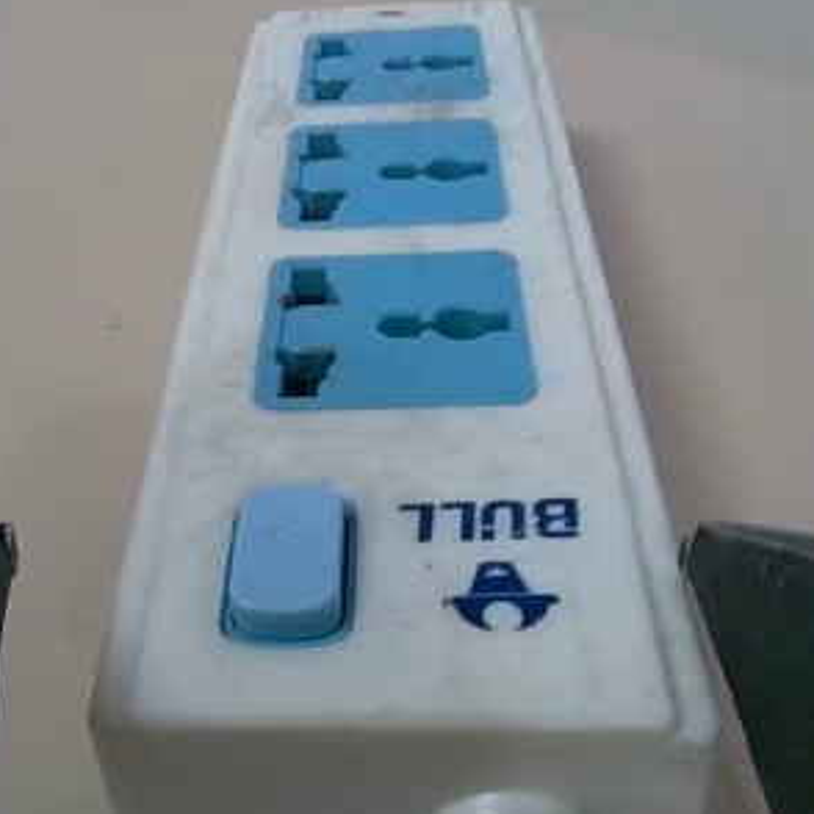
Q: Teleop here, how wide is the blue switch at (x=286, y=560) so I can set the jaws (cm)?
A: Just about 1.3 centimetres.
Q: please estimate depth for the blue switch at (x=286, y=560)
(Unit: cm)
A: The blue switch at (x=286, y=560) sits about 10.7 centimetres away.
